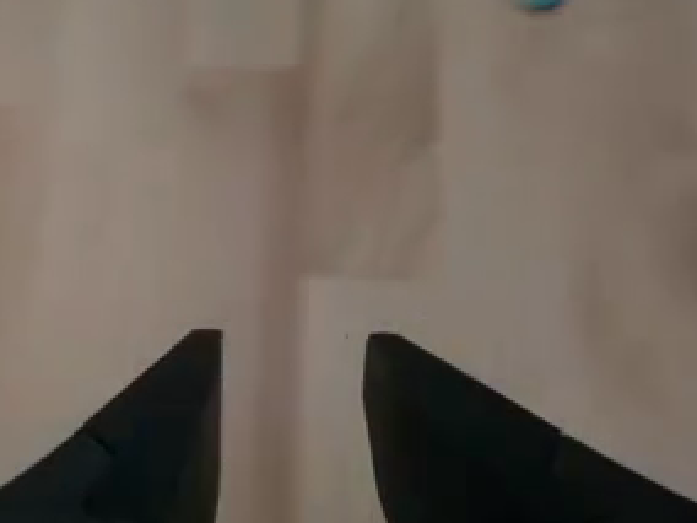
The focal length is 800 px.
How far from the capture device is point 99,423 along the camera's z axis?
0.241ft

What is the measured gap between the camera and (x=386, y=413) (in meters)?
0.097

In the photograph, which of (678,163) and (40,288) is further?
(678,163)

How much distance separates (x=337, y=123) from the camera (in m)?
0.291

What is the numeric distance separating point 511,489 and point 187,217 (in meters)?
0.224

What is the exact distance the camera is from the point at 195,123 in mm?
287

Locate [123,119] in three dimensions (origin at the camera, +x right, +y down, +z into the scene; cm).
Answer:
(-8.3, -5.3, 28.5)

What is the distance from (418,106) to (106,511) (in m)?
0.253

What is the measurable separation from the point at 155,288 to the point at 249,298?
3.3cm

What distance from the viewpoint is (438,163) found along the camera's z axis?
0.954 feet

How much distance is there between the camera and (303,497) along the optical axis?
25.8 cm

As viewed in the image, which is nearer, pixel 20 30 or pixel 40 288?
pixel 40 288

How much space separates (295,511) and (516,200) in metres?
0.131

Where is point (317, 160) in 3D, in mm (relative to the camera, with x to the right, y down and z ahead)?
(-12, -36, 287)

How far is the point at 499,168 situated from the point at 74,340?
0.528 ft

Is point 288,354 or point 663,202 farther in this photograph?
point 663,202

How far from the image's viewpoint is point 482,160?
292 millimetres

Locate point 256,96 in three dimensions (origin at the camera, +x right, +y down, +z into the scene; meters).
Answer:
(-0.035, -0.061, 0.291)

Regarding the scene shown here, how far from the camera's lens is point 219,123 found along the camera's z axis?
28.7 centimetres

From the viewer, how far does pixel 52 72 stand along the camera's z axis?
0.942 feet

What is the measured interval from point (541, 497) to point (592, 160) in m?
0.247
